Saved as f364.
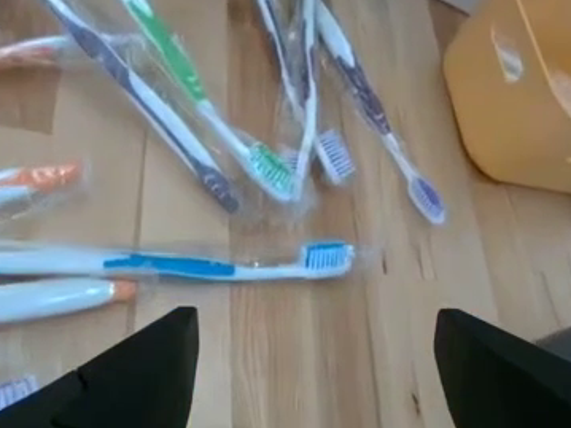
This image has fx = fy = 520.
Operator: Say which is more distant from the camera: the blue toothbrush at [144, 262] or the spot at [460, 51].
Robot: The spot at [460, 51].
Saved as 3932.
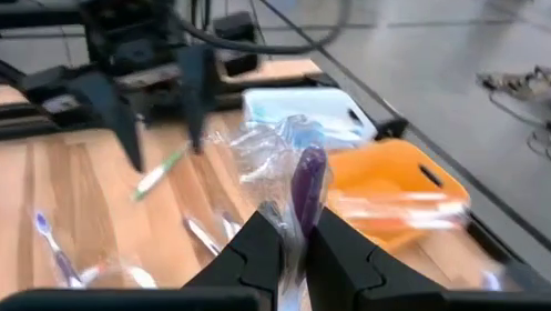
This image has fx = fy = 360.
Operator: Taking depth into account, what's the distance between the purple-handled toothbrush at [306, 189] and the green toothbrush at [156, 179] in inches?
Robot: 18.5 in.
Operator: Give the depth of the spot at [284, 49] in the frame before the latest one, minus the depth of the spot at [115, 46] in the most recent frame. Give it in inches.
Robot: 2.3 in.
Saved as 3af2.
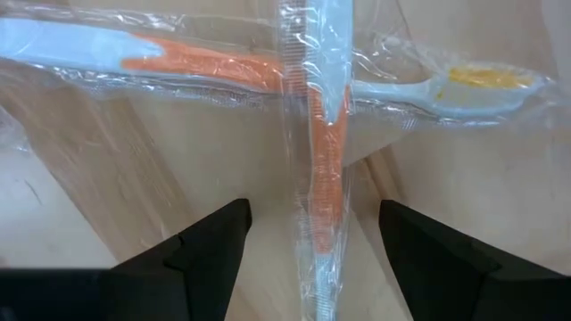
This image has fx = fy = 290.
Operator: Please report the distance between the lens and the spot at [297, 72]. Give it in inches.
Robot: 3.1 in.
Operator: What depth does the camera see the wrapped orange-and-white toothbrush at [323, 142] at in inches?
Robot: 3.4 in.
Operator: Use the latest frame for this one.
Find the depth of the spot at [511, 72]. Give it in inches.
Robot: 3.5 in.
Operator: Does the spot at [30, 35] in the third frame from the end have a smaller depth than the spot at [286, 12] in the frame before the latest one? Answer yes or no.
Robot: Yes.
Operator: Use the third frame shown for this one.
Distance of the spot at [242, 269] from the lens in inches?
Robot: 3.8 in.
